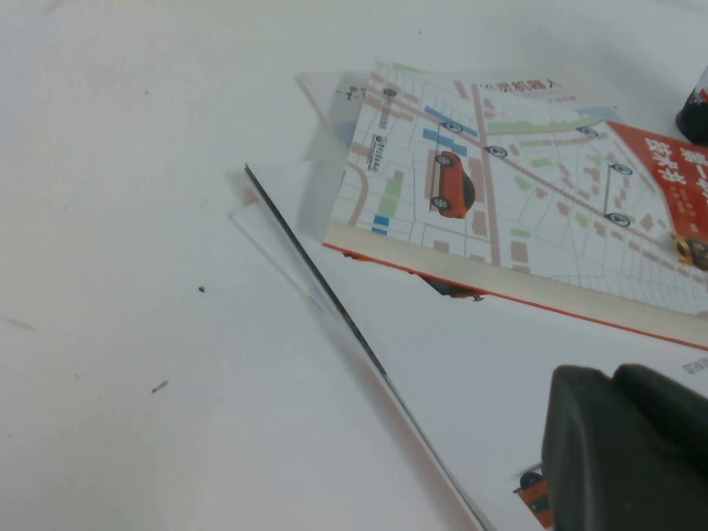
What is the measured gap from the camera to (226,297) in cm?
30.5

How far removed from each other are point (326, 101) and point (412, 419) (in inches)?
9.54

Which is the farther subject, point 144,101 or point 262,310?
point 144,101

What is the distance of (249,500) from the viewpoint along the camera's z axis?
0.24 m

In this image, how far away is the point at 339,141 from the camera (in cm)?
40.5

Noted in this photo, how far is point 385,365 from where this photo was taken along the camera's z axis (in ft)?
0.93

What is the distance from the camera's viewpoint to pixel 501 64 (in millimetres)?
513

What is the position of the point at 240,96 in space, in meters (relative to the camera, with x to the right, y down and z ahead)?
(-0.073, -0.110, 0.424)

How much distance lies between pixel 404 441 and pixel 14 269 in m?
0.19

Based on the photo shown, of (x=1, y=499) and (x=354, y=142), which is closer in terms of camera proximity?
(x=1, y=499)

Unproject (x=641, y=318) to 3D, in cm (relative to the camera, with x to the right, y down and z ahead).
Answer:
(13.9, 2.2, 33.1)

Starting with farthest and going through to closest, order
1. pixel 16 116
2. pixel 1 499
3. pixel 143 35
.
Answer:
pixel 143 35 > pixel 16 116 > pixel 1 499

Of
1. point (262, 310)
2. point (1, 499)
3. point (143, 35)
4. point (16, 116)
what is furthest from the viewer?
point (143, 35)

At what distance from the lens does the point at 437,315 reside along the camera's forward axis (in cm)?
31.2

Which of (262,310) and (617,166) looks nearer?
(262,310)

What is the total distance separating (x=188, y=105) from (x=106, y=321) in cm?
17.3

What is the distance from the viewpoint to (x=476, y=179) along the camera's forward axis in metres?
0.39

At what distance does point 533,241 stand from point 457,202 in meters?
0.05

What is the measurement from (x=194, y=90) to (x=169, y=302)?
0.18 m

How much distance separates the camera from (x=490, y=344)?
305 millimetres

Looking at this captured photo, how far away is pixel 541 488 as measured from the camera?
23.4cm

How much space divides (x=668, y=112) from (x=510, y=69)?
0.12 meters

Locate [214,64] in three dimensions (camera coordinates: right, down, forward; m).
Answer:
(-0.094, -0.137, 0.445)
